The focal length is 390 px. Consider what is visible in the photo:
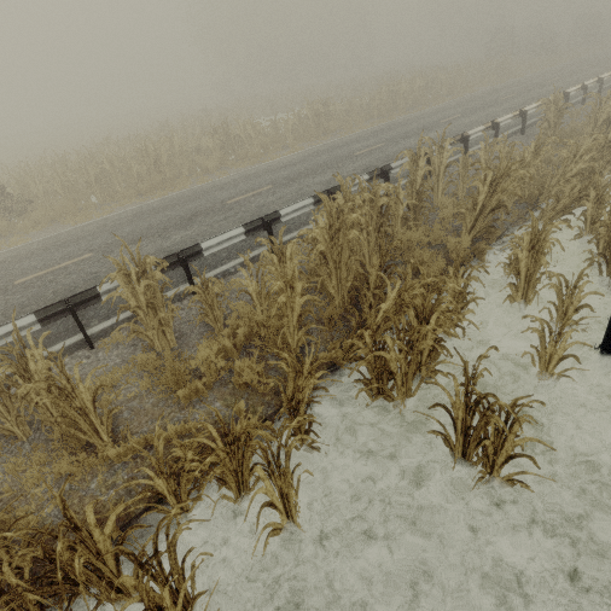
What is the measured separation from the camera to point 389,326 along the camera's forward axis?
542 centimetres

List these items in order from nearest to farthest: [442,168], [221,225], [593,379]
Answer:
[593,379]
[442,168]
[221,225]

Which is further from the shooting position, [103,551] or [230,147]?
[230,147]

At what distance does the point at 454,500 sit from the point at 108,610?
364 centimetres

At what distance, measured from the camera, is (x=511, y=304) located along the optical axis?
7086 mm

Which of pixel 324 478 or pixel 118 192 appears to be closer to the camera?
pixel 324 478

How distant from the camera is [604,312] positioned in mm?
6608

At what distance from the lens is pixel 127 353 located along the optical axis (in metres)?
6.54

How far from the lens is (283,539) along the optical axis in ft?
13.9

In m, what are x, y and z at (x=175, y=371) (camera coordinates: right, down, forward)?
(-1.81, 0.90, 5.45)

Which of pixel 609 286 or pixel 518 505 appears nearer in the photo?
pixel 518 505

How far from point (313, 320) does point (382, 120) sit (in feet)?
63.1

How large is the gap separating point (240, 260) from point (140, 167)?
10191 mm

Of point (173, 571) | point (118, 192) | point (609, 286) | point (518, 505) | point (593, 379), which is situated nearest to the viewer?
point (173, 571)

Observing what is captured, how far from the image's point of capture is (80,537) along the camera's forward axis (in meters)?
3.08

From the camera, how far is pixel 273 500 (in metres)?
3.71

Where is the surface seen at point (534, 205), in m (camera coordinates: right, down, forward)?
(5.69, -2.49, 9.47)

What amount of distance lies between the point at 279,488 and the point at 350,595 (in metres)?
1.18

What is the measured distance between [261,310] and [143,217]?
7.65m
